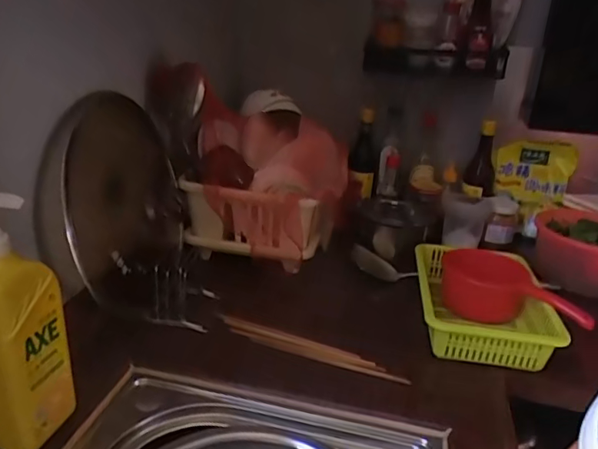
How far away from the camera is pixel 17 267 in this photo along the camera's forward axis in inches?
19.03

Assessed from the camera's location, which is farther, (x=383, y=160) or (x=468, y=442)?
(x=383, y=160)

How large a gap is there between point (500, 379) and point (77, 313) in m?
0.597

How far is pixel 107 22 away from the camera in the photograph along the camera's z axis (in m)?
0.722

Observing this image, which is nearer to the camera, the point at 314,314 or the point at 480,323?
the point at 480,323

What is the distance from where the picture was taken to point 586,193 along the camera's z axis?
45.40 inches

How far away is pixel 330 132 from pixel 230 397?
2.122 ft

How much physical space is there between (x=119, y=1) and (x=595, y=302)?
3.100ft

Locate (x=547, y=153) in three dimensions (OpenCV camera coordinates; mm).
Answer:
(563, -161, 1150)

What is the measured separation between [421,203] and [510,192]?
251 mm

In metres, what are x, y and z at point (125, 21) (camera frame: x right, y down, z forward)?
(-0.242, -0.283, 0.709)

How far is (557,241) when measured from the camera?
0.961 metres

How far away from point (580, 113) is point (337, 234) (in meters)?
0.598

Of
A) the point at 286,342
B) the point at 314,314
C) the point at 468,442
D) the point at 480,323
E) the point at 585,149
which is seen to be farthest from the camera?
the point at 585,149

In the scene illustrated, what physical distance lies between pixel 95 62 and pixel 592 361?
1.020 metres

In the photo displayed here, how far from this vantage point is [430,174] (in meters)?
1.140

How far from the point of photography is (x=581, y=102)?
1.079 meters

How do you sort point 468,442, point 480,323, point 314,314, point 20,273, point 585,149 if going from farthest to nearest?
point 585,149 → point 314,314 → point 480,323 → point 468,442 → point 20,273

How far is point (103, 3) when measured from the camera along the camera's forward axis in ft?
2.260

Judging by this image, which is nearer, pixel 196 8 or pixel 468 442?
pixel 468 442

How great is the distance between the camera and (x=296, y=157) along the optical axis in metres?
1.089

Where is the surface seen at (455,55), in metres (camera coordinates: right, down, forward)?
(0.309, -0.333, 1.002)

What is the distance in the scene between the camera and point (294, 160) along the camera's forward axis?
1.095 meters
